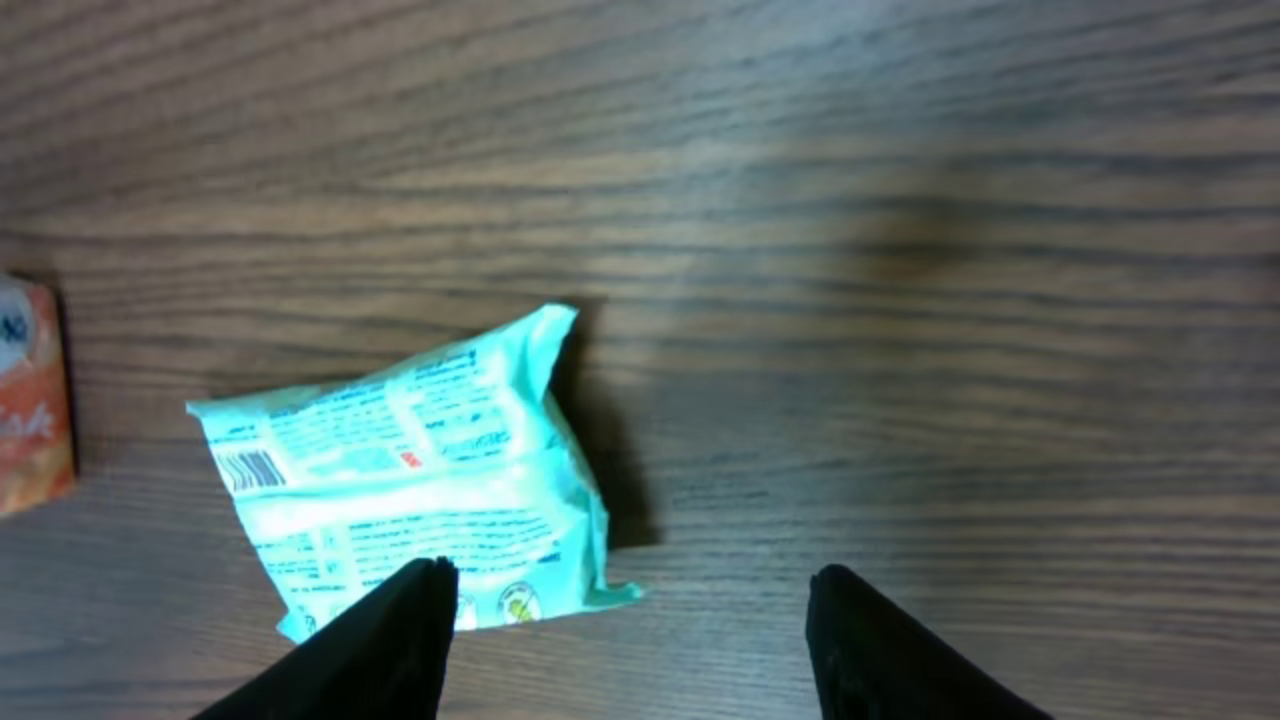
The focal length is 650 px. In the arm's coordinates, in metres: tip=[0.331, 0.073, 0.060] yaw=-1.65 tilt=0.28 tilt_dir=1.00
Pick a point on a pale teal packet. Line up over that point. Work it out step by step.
Pale teal packet: at (411, 463)
Where the gripper would land: (703, 421)
Gap right in the picture ≈ -0.067 m
Gap up in the picture ≈ -0.009 m
Picture right, in the arm's axes = (cos(yaw), sin(yaw)) = (cos(-1.65), sin(-1.65)) = (-0.079, -0.997)
Picture up, in the arm's axes = (-sin(yaw), cos(yaw)) = (0.997, -0.079)
Move = gap right × picture right + gap up × picture up = -0.067 × (-0.079, -0.997) + (-0.009) × (0.997, -0.079) = (-0.004, 0.068) m
New position = tip + move = (0.331, 0.073) + (-0.004, 0.068) = (0.327, 0.141) m
Length of the move = √((-0.004)² + 0.068²) = 0.068 m
Already lined up (within 0.02 m)? 0.068 ≥ 0.02, so no
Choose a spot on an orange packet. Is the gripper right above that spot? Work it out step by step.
Orange packet: at (37, 461)
Where the gripper would land: (703, 421)
Gap right in the picture ≈ -0.218 m
Gap up in the picture ≈ -0.034 m
Picture right, in the arm's axes = (cos(yaw), sin(yaw)) = (cos(-1.65), sin(-1.65)) = (-0.079, -0.997)
Picture up, in the arm's axes = (-sin(yaw), cos(yaw)) = (0.997, -0.079)
Move = gap right × picture right + gap up × picture up = -0.218 × (-0.079, -0.997) + (-0.034) × (0.997, -0.079) = (-0.017, 0.220) m
New position = tip + move = (0.331, 0.073) + (-0.017, 0.220) = (0.314, 0.293) m
Length of the move = √((-0.017)² + 0.220²) = 0.221 m
Lined up (within 0.02 m)? 0.221 ≥ 0.02, so no
